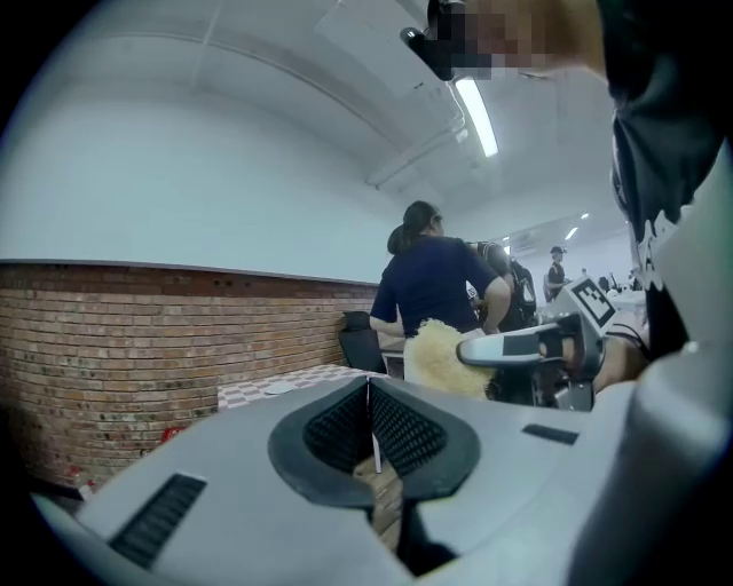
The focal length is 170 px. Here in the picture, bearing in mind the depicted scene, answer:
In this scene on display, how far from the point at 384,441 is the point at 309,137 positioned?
237.8 cm

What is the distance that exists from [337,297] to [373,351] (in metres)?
0.61

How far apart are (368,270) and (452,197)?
283.7cm

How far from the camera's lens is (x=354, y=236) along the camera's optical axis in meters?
1.69

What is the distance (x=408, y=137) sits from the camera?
70.29 inches

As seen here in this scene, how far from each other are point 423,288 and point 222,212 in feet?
4.08

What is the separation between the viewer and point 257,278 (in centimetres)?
109.1

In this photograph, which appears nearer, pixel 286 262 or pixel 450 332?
pixel 450 332

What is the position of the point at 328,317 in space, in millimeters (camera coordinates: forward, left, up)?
(1451, 318, -211)

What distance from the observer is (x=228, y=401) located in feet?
1.98

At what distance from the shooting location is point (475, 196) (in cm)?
278.9

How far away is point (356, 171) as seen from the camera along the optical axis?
1.98 meters

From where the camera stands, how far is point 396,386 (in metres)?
0.09

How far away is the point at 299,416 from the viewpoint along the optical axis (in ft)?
0.20

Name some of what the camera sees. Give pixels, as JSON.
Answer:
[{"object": "plate", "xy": [280, 389]}]

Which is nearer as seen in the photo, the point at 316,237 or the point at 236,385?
the point at 236,385

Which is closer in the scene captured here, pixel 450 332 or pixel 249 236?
pixel 450 332

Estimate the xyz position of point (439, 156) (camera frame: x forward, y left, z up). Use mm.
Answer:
(2088, -1113, 2069)
